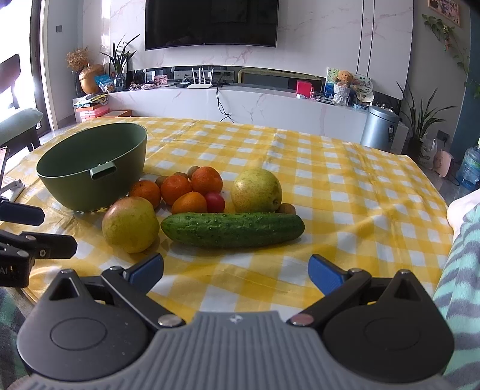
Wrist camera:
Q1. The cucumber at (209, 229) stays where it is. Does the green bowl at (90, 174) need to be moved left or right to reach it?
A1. Right.

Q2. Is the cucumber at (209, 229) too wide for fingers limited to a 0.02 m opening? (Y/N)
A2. Y.

